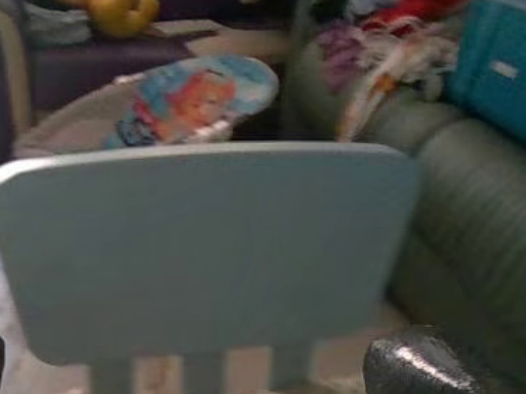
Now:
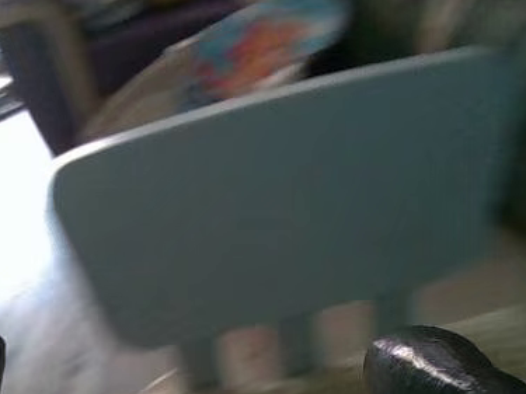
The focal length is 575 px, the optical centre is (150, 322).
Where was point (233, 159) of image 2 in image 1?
[176, 199]
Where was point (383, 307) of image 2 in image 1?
[284, 356]
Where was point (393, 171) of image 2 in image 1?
[311, 237]
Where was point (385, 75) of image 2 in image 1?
[316, 152]
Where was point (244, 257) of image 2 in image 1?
[171, 291]
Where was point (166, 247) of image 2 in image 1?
[100, 269]
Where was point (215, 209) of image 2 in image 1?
[152, 242]
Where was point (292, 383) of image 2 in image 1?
out of view
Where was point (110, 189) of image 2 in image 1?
[57, 206]
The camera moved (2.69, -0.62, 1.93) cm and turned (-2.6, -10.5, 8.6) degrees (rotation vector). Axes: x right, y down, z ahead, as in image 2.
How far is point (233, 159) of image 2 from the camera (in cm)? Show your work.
Same point in image 1: (176, 199)
Lens distortion: small
With the camera's turn undone = (176, 199) rotated by (2.6, 10.5, -8.6) degrees = (263, 158)
Parallax in x = 263 − 233 = 30 px
Pixels from centre = 263 − 150 = 113 px
Depth = (focal length × move right − pixels from centre × move ahead) ÷ parallax = (575 × 2.69 − 113 × 1.93) ÷ 30 = (1546.75 − 218.09) ÷ 30 = 1328.66 ÷ 30 = 44.3 cm
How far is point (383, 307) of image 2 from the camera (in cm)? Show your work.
Same point in image 1: (284, 356)
Lens distortion: small
With the camera's turn undone = (284, 356) rotated by (2.6, 10.5, -8.6) degrees = (403, 301)
Parallax in x = 403 − 383 = 20 px
Pixels from centre = 403 − 150 = 253 px
Depth = (focal length × move right − pixels from centre × move ahead) ÷ parallax = (575 × 2.69 − 253 × 1.93) ÷ 20 = (1546.75 − 488.29) ÷ 20 = 1058.46 ÷ 20 = 52.9 cm
